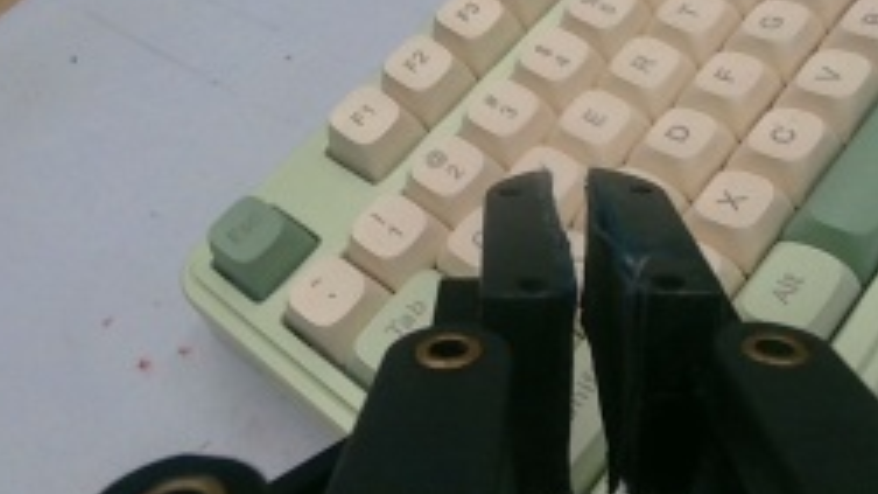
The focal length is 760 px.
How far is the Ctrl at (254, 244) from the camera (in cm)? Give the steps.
Physical size: about 1.8 cm
Opposite edges: (226, 274), (285, 214)
Size in the image = sqrt((285 - 226)^2 + (274 - 214)^2) = 84 px
Distance = focal length * physical size / size in the image = 760 * 1.8 / 84 = 16.3 cm
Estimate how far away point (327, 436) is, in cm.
17.7
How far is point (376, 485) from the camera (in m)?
0.061
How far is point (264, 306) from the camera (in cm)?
16.7
